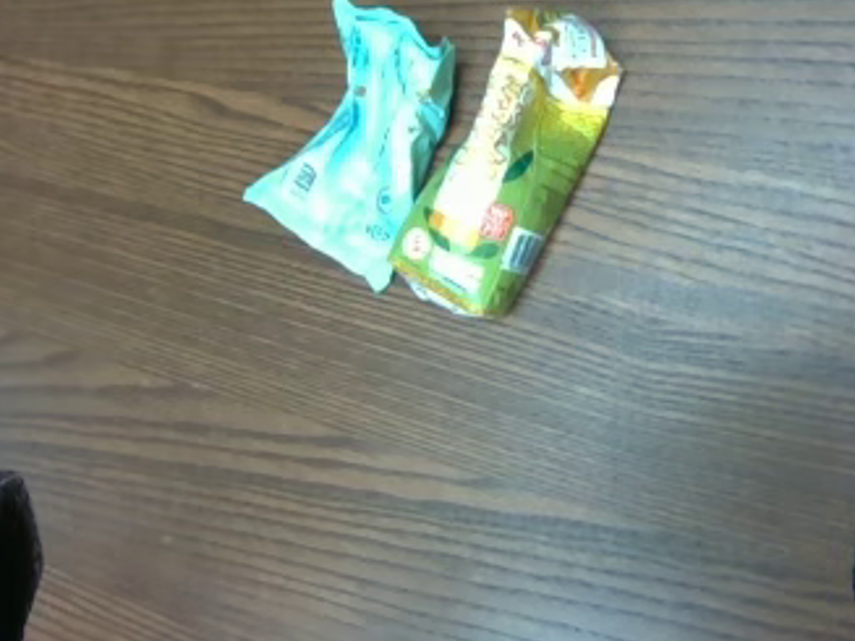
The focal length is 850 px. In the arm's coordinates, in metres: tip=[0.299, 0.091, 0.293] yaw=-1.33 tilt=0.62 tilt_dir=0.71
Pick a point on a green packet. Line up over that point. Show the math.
Green packet: at (492, 200)
Spot straight below the gripper: (653, 362)
Gap right in the image ≈ -0.062 m
Gap up in the image ≈ 0.070 m
Image right, in the arm's axes = (cos(yaw), sin(yaw)) = (cos(-1.33), sin(-1.33)) = (0.238, -0.971)
Image up, in the arm's axes = (-sin(yaw), cos(yaw)) = (0.971, 0.238)
Move = gap right · image right + gap up · image up = -0.062 · (0.238, -0.971) + 0.070 · (0.971, 0.238) = (0.053, 0.077) m
New position = tip + move = (0.299, 0.091) + (0.053, 0.077) = (0.352, 0.168) m
Distance to move = √(0.053² + 0.077²) = 0.093 m
Lined up before moving (within 0.02 m)? 0.093 ≥ 0.02, so no
